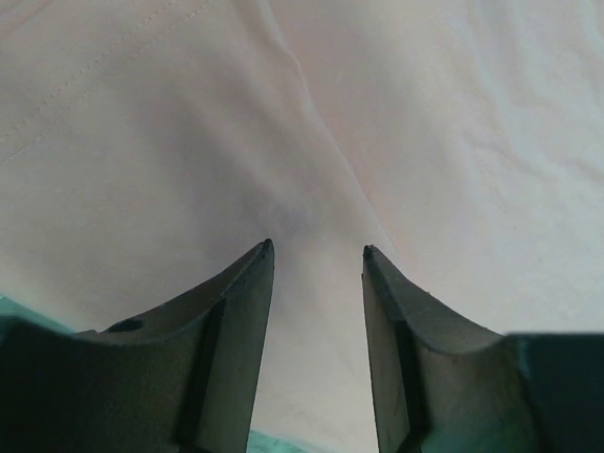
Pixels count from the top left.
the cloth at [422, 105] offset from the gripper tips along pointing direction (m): 0.09
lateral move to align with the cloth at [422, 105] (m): right 0.05
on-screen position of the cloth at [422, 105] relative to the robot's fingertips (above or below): above
